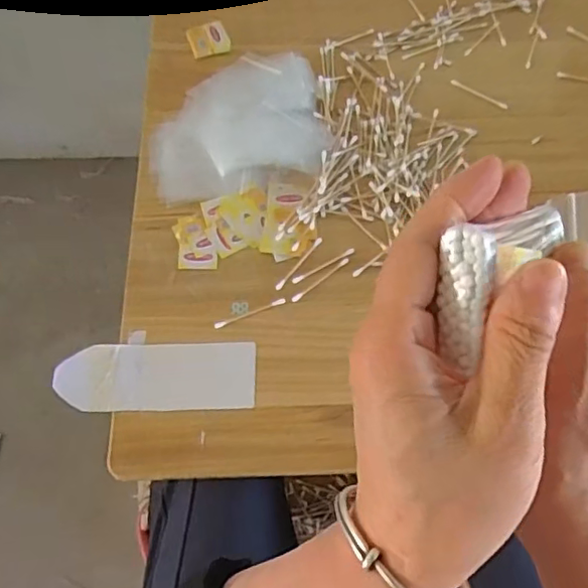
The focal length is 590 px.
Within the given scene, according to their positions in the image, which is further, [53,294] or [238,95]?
[53,294]

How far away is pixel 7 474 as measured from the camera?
3.297 feet

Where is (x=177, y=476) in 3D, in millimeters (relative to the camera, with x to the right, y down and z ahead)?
(-105, 165, 531)

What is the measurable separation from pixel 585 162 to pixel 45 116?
1005mm

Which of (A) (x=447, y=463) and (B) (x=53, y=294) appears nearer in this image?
(A) (x=447, y=463)

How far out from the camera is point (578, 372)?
221 millimetres

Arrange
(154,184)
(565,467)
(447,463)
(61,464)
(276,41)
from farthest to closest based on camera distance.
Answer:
(61,464) → (276,41) → (154,184) → (565,467) → (447,463)

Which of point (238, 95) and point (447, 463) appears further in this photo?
point (238, 95)

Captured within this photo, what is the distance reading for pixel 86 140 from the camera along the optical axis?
1221 mm

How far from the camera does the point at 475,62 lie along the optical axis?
2.318 feet

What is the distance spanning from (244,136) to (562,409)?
50.0 centimetres

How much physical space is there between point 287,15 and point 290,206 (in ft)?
0.941

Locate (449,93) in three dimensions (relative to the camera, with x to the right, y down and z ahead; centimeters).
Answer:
(18.3, -23.6, 68.9)

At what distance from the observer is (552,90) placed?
0.689 meters

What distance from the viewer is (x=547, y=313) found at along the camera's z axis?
191 millimetres

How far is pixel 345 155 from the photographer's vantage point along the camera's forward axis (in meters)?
0.643

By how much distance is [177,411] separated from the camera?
0.537 metres

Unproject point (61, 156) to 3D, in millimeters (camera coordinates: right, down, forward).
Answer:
(-496, -293, 1253)

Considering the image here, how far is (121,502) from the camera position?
3.334ft

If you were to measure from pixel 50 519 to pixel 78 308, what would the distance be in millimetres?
391

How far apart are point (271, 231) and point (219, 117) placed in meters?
0.155

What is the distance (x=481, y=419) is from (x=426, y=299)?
4.4 centimetres

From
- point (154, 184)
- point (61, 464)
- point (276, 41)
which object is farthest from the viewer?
point (61, 464)
